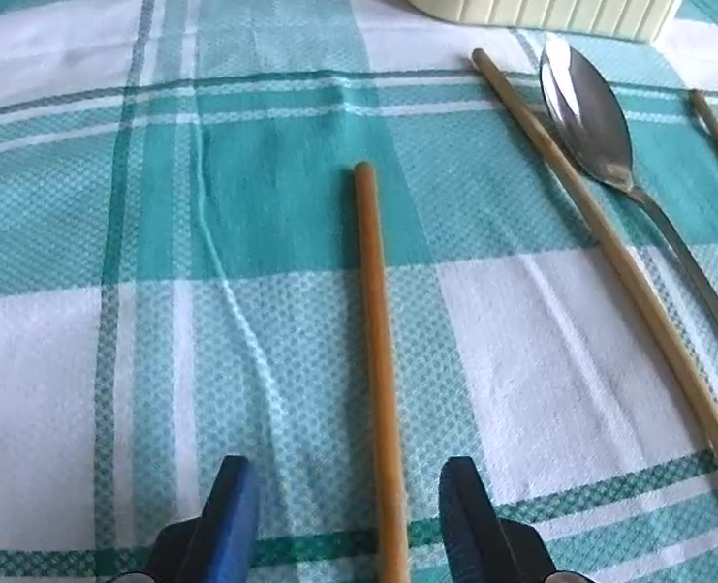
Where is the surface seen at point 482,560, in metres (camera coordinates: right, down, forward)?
(0.019, 0.041, 0.084)

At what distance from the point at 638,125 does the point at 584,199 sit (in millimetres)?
75

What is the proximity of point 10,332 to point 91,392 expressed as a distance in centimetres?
3.5

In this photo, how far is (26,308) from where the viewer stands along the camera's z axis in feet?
0.519

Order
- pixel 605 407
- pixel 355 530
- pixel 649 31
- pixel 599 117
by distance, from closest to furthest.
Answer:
1. pixel 355 530
2. pixel 605 407
3. pixel 599 117
4. pixel 649 31

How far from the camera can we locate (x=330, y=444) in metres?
0.147

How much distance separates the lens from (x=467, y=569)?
0.301 ft

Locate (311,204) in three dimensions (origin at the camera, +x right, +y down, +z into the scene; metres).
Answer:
(-0.015, -0.028, 0.191)

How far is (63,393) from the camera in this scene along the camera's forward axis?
145 mm

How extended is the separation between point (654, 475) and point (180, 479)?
0.128 meters

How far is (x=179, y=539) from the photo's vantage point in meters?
0.089

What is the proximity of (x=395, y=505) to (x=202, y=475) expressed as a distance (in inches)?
1.88

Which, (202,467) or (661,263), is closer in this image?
(202,467)

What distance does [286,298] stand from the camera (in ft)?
0.557

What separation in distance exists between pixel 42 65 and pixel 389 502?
8.97 inches

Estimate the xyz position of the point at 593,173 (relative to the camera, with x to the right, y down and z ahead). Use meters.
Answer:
(0.089, -0.045, 0.213)

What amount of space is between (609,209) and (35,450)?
0.203 metres

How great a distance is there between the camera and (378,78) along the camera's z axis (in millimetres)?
233

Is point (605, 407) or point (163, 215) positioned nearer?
point (605, 407)

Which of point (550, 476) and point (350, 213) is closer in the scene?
point (550, 476)

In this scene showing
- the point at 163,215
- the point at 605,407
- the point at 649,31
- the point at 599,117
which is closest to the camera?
the point at 605,407

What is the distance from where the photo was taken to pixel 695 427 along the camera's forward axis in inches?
6.18

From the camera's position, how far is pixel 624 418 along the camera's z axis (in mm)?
158
